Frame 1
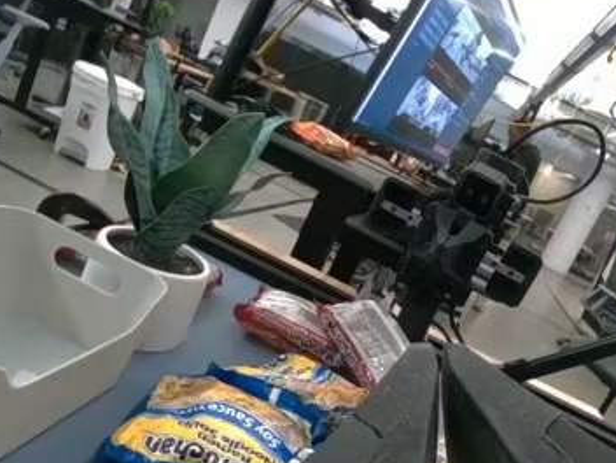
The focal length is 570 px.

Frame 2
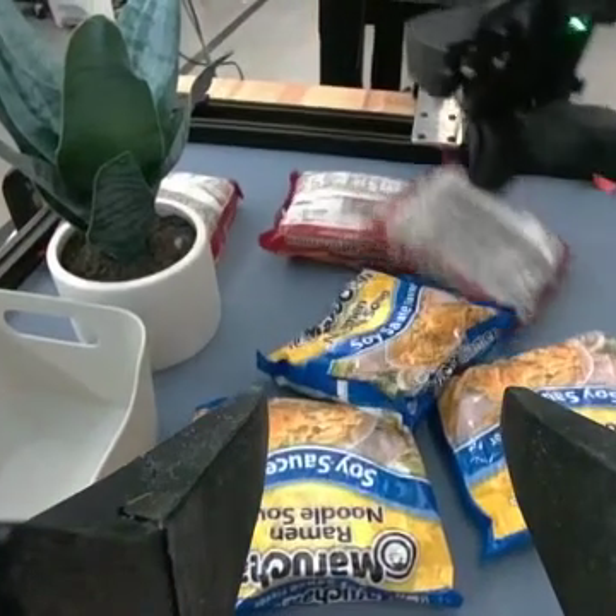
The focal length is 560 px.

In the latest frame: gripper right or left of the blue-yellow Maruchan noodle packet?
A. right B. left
B

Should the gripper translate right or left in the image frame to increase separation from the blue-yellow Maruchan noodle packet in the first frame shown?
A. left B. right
B

